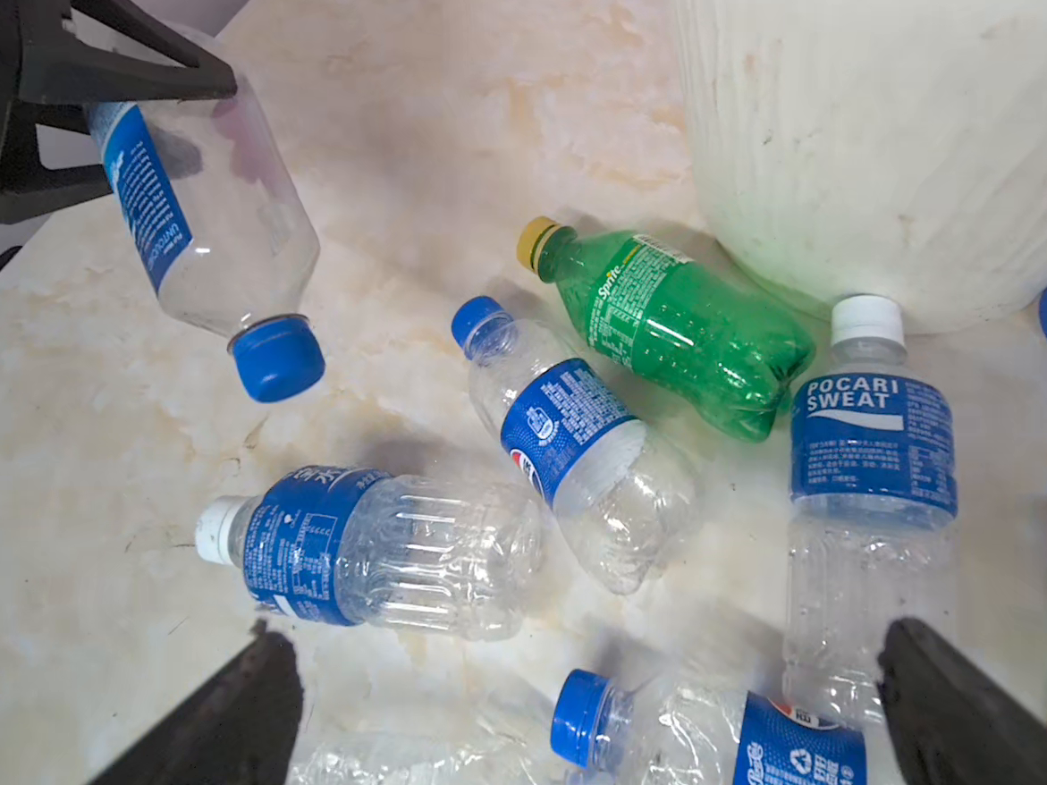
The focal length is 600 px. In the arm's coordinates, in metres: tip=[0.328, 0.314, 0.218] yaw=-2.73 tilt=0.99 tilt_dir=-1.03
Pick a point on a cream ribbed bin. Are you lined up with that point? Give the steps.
Cream ribbed bin: pixel (961, 35)
Where the gripper would land if lowered vertically: (675, 667)
Gap right in the image ≈ 0.096 m
Gap up in the image ≈ 0.126 m
Image right, in the arm's axes = (cos(yaw), sin(yaw)) = (cos(-2.73), sin(-2.73)) = (-0.916, -0.400)
Image up, in the arm's axes = (-sin(yaw), cos(yaw)) = (0.400, -0.916)
Move = gap right × image right + gap up × image up = 0.096 × (-0.916, -0.400) + 0.126 × (0.400, -0.916) = (-0.038, -0.154) m
New position = tip + move = (0.328, 0.314) + (-0.038, -0.154) = (0.290, 0.160) m
Length of the move = √((-0.038)² + (-0.154)²) = 0.159 m
Lined up (within 0.02 m)? 0.159 ≥ 0.02, so no
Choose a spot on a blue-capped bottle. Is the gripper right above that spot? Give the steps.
Blue-capped bottle: pixel (730, 770)
Where the gripper would land if lowered vertically: (675, 667)
Gap right in the image ≈ 0.020 m
Gap up in the image ≈ -0.029 m
Image right, in the arm's axes = (cos(yaw), sin(yaw)) = (cos(-2.73), sin(-2.73)) = (-0.916, -0.400)
Image up, in the arm's axes = (-sin(yaw), cos(yaw)) = (0.400, -0.916)
Move = gap right × image right + gap up × image up = 0.020 × (-0.916, -0.400) + (-0.029) × (0.400, -0.916) = (-0.030, 0.019) m
New position = tip + move = (0.328, 0.314) + (-0.030, 0.019) = (0.298, 0.333) m
Length of the move = √((-0.030)² + 0.019²) = 0.036 m
Lined up (within 0.02 m)? 0.036 ≥ 0.02, so no
